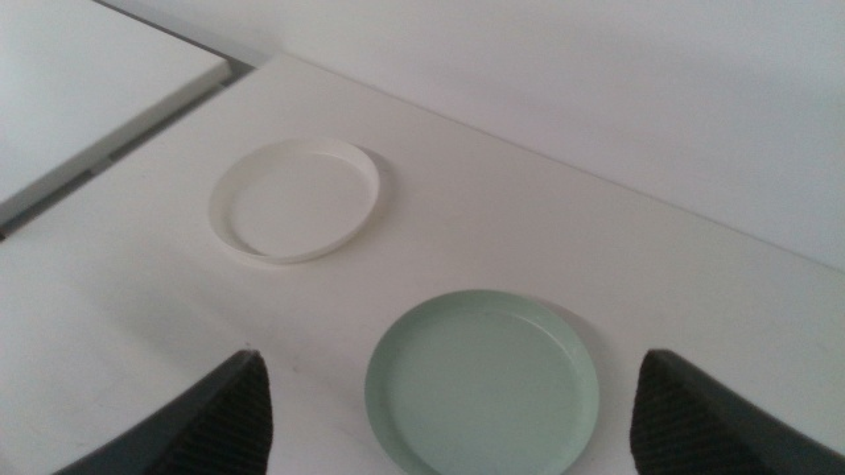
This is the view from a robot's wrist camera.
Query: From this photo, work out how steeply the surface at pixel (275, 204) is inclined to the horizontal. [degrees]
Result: 0°
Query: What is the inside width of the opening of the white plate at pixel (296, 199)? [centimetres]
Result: 17 cm
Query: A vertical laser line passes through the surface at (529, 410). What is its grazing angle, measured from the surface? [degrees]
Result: 90°
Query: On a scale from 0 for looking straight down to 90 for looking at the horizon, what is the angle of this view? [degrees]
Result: 41°
